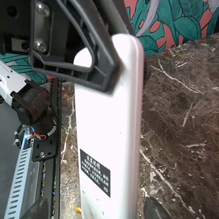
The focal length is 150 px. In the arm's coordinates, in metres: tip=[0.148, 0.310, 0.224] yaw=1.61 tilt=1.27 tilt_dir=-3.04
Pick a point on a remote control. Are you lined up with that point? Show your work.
Remote control: pixel (109, 122)
Where the gripper would land if it went straight down: (95, 210)
Gap right in the picture: about 0.018 m
Gap up in the picture: about 0.024 m
Picture right, in the arm's axes = (cos(yaw), sin(yaw)) = (cos(1.61), sin(1.61)) = (-0.039, 0.999)
Picture up, in the arm's axes = (-sin(yaw), cos(yaw)) = (-0.999, -0.039)
Move = gap right * picture right + gap up * picture up = 0.018 * (-0.039, 0.999) + 0.024 * (-0.999, -0.039) = (-0.025, 0.017) m
Target = tip + move = (0.148, 0.310) + (-0.025, 0.017) = (0.123, 0.327) m
Length of the move = sqrt((-0.025)^2 + 0.017^2) = 0.030 m
Lined up (within 0.02 m)? 0.030 >= 0.02, so no
